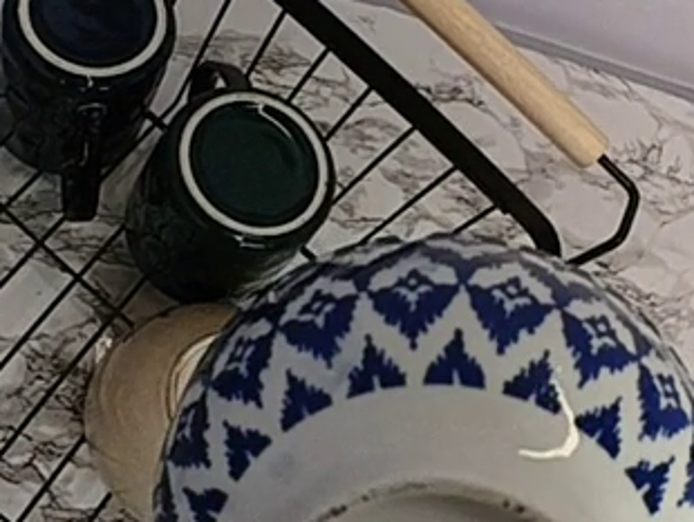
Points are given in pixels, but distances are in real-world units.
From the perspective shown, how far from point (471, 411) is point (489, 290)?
2.0 cm

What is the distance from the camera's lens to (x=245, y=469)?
108 millimetres

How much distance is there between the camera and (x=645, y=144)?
25.33 inches

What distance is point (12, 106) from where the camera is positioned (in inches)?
12.96

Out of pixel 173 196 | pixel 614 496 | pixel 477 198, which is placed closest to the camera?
pixel 614 496

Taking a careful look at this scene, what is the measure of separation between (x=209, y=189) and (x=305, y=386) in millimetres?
220

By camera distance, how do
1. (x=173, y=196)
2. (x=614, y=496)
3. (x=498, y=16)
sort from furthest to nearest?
(x=498, y=16) > (x=173, y=196) > (x=614, y=496)

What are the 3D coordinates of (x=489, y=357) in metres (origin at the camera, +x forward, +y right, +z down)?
(0.103, 0.020, 0.013)

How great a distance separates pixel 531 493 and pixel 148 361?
24.6cm

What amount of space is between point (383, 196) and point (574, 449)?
40.1cm

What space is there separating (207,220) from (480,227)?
0.259m

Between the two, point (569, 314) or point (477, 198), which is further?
point (477, 198)

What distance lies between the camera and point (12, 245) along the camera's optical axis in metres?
0.375

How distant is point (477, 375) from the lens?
0.333ft

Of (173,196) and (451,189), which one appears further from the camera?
(451,189)

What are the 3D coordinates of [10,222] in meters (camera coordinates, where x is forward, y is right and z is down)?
(0.378, -0.181, -0.018)

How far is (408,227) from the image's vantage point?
0.494 metres

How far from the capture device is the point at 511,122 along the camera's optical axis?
57.0cm

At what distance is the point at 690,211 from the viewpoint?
0.641m

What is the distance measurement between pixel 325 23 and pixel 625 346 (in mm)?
245

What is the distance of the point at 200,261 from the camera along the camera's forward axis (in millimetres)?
334

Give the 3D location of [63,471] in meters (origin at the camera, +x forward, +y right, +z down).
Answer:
(0.351, -0.142, 0.105)

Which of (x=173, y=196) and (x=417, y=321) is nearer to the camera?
(x=417, y=321)
